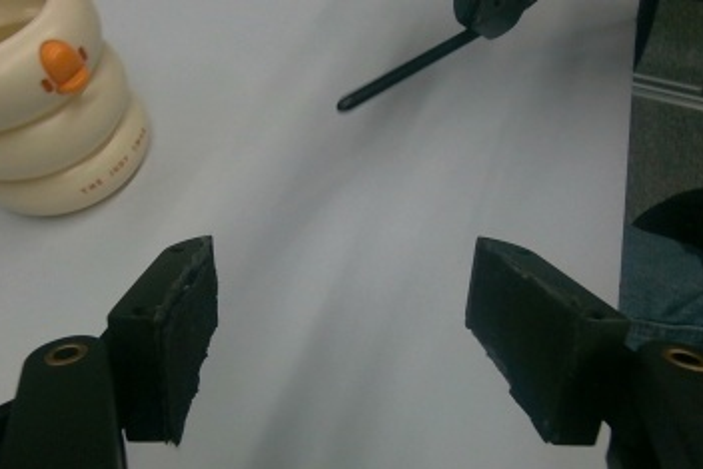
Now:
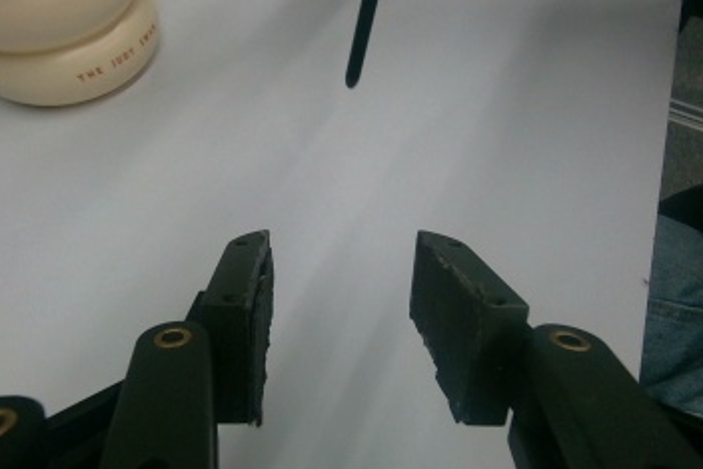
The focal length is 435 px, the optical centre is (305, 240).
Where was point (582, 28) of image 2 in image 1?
[541, 74]
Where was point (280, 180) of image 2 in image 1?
[271, 264]
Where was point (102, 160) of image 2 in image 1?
[110, 262]
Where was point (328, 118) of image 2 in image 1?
[310, 197]
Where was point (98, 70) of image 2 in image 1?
[98, 182]
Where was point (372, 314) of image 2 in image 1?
[363, 388]
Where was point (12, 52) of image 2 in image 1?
[22, 179]
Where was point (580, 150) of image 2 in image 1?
[545, 202]
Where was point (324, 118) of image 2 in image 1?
[306, 197]
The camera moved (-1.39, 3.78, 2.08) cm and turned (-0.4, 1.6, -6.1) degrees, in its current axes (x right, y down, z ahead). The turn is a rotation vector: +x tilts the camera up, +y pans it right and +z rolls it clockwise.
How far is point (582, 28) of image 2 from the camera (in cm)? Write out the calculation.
Match in image 1: (541, 74)
Lens distortion: small
With the camera's turn undone = (541, 74) rotated by (0.4, -1.6, 6.1) degrees = (542, 98)
Disparity in y = 98 − 28 = 70 px
Pixels from centre = 98 − 240 = -142 px
Depth = (focal length × move down − pixels from centre × move ahead) ÷ disparity = (435 × 3.78 − (-142) × 2.08) ÷ 70 = (1644.3 − (-295.36)) ÷ 70 = 1939.66 ÷ 70 = 27.7 cm
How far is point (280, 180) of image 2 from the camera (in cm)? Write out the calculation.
Match in image 1: (271, 264)
Lens distortion: small
With the camera's turn undone = (271, 264) rotated by (0.4, -1.6, 6.1) degrees = (257, 257)
Disparity in y = 257 − 180 = 77 px
Pixels from centre = 257 − 240 = 17 px
Depth = (focal length × move down − pixels from centre × move ahead) ÷ disparity = (435 × 3.78 − 17 × 2.08) ÷ 77 = (1644.3 − 35.36) ÷ 77 = 1608.94 ÷ 77 = 20.9 cm
